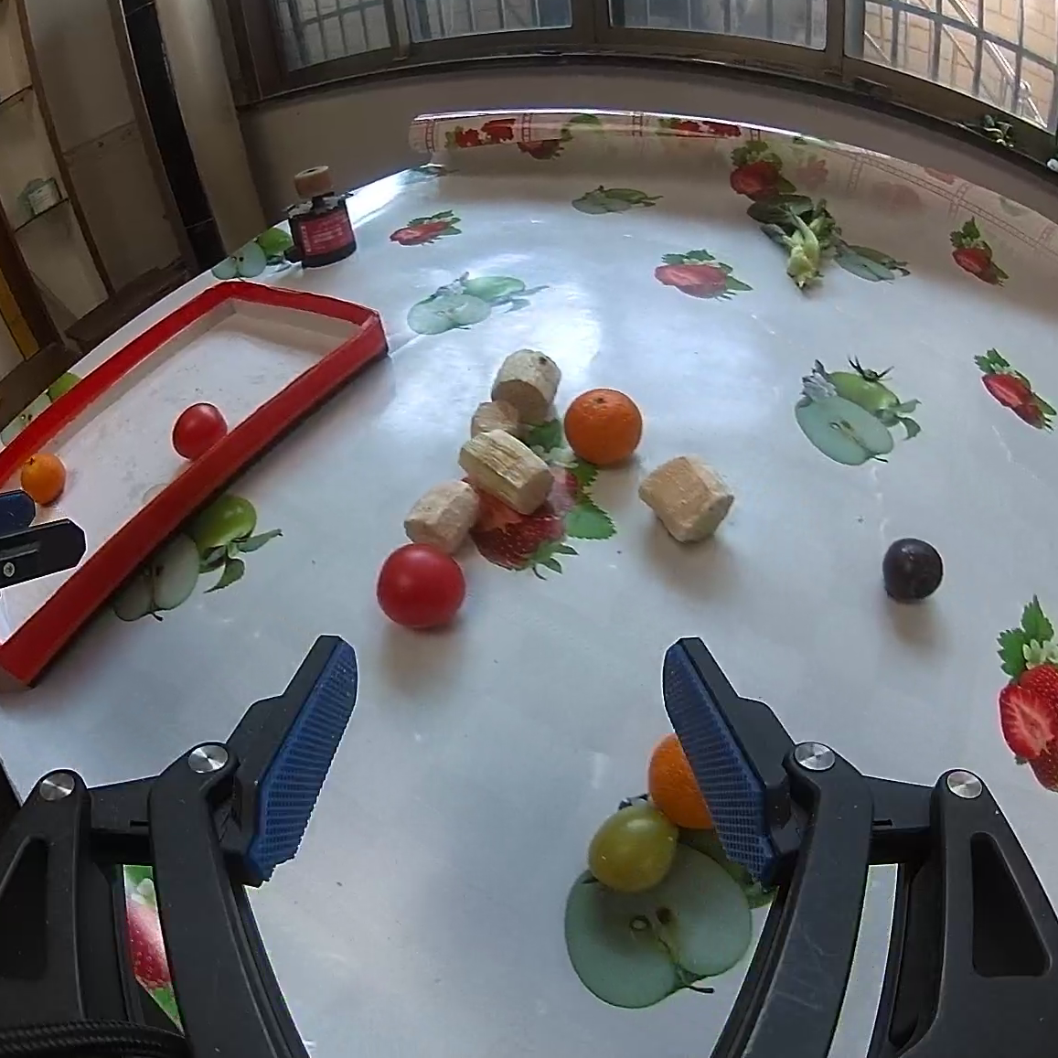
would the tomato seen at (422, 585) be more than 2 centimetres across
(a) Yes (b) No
a
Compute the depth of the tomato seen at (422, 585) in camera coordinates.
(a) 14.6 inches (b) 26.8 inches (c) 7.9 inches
c
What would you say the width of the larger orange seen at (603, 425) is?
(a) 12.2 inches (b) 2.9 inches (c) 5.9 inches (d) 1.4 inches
d
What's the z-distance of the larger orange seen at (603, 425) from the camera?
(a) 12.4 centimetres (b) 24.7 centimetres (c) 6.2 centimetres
b
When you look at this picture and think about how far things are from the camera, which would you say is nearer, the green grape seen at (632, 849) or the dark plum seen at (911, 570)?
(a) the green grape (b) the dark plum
a
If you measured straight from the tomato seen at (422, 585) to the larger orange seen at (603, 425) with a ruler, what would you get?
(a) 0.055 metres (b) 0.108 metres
b
